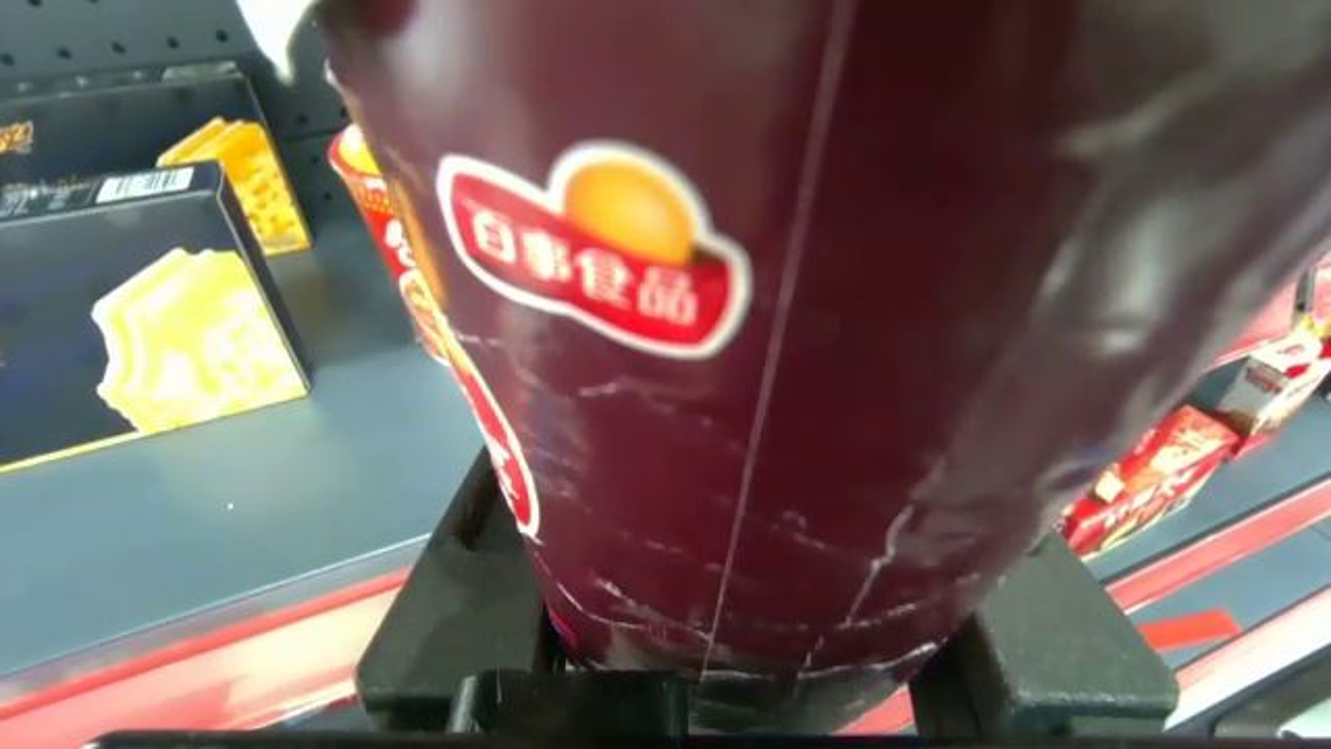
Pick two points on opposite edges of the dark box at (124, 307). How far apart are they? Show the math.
Real size ≈ 10.7 cm
Opposite edges: (92, 179), (155, 431)
Size in pixels = sqrt((155 - 92)^2 + (431 - 179)^2) = 260 px
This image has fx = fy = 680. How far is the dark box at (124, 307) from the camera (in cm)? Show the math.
Distance from the camera = focal length * real size / size in pixels = 680 * 10.7 / 260 = 28.0 cm
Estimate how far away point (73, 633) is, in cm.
23.2
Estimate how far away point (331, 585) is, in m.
0.249
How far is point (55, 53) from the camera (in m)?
0.339
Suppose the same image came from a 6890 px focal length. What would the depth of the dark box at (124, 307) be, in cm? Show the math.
Distance from the camera = focal length * real size / size in pixels = 6890 * 10.7 / 260 = 283.6 cm
